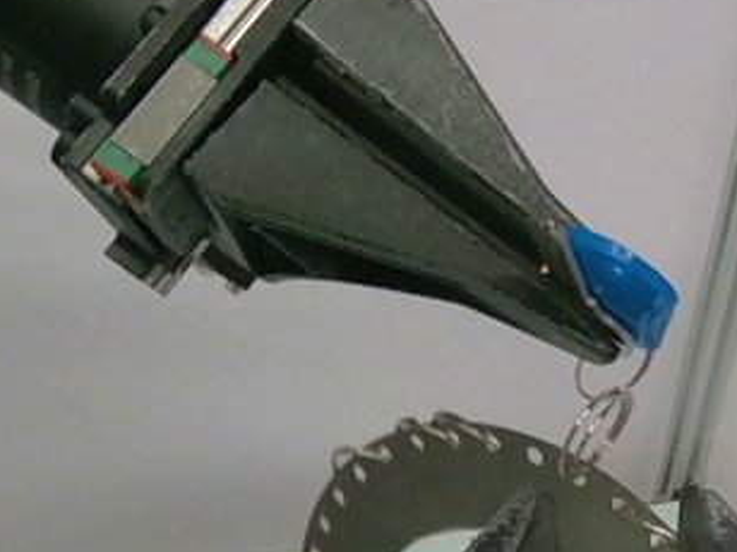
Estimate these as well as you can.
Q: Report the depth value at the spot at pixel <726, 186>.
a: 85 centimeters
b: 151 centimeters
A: a
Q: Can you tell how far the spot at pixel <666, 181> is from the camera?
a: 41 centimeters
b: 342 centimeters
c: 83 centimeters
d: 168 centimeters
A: c
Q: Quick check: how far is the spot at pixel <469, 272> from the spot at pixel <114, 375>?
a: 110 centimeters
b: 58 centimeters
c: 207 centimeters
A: b
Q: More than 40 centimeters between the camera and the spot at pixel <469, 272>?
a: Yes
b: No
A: b
